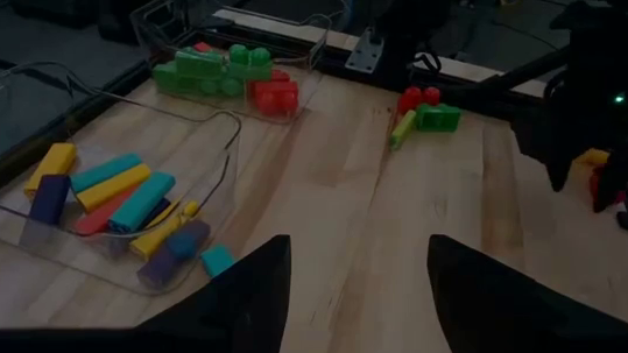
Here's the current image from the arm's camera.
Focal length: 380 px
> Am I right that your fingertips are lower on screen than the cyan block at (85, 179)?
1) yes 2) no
1
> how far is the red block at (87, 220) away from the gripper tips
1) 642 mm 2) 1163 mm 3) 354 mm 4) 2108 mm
3
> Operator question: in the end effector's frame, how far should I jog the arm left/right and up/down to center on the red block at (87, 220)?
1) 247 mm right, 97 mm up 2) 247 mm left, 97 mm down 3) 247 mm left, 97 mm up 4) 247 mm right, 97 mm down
2
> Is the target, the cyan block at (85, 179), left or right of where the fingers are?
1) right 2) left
2
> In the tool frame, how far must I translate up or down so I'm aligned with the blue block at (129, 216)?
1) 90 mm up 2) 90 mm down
2
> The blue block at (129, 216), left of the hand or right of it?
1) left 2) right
1
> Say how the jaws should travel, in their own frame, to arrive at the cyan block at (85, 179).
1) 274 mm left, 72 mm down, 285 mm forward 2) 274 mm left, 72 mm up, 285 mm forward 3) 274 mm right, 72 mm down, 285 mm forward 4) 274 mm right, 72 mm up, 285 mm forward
1
